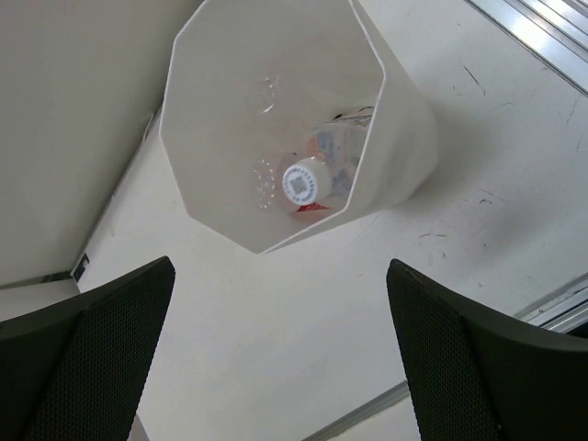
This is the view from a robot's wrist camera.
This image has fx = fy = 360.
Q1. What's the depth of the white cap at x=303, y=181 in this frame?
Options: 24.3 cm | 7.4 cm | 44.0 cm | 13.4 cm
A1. 24.3 cm

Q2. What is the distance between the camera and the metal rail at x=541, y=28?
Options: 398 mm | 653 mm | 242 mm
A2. 398 mm

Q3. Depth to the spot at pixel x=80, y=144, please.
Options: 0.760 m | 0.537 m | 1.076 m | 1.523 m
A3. 0.760 m

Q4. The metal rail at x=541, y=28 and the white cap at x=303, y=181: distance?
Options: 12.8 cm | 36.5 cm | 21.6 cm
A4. 36.5 cm

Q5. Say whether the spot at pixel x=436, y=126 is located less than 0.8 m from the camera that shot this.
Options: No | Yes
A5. Yes

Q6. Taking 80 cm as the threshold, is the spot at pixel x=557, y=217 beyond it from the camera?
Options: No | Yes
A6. No

